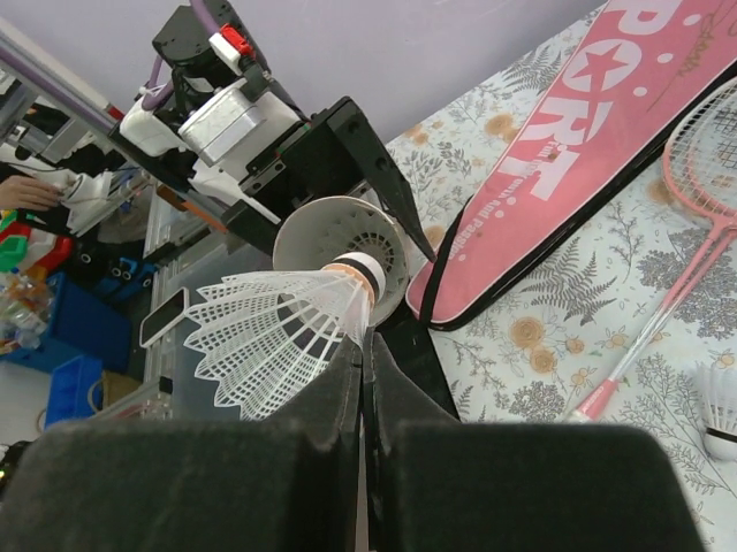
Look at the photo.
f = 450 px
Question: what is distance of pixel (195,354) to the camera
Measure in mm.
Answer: 860

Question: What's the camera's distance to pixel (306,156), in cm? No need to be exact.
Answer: 30

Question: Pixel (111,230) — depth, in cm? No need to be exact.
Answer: 147

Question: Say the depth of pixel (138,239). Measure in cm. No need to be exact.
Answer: 152

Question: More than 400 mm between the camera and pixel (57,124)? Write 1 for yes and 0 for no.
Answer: 1

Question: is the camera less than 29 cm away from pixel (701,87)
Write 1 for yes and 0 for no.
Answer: 0

